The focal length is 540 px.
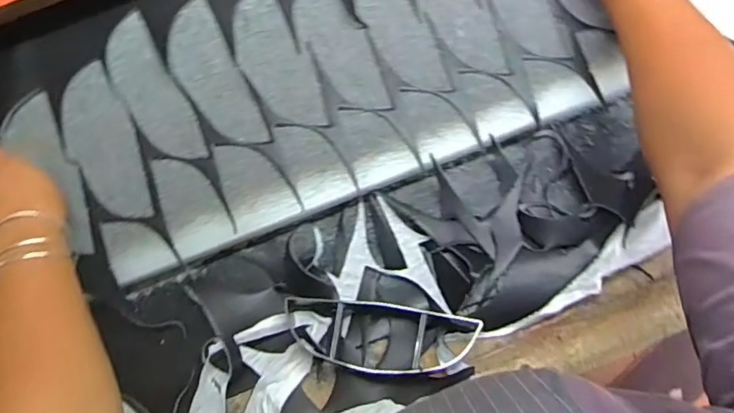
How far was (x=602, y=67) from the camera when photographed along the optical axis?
21.36 inches

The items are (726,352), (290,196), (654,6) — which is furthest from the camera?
(290,196)

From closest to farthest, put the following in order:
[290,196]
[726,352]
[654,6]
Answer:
[726,352]
[654,6]
[290,196]

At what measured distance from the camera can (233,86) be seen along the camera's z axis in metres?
0.546

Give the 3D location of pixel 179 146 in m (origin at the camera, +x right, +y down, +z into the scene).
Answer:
(-0.187, -0.059, 0.540)

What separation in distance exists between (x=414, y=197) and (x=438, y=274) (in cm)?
9.2

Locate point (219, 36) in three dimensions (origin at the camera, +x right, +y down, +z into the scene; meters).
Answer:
(-0.150, -0.173, 0.554)

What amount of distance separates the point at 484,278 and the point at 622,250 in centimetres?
13.1

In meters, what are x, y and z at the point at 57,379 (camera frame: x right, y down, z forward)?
(-0.222, 0.125, 0.391)

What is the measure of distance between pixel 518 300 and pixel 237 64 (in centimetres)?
36.1

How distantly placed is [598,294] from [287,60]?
37.7 centimetres

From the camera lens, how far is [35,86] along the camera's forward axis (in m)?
0.545

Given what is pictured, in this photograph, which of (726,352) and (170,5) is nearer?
(726,352)

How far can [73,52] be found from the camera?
1.813ft

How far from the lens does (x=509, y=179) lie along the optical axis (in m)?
0.559

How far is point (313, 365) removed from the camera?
510mm

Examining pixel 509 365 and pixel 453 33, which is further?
pixel 453 33

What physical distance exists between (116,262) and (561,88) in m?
0.465

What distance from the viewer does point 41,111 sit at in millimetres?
543

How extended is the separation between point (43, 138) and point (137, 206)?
11.9 cm

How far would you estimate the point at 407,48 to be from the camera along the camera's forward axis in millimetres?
550

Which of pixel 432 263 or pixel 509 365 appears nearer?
pixel 509 365

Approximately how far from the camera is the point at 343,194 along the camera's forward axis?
53.3cm
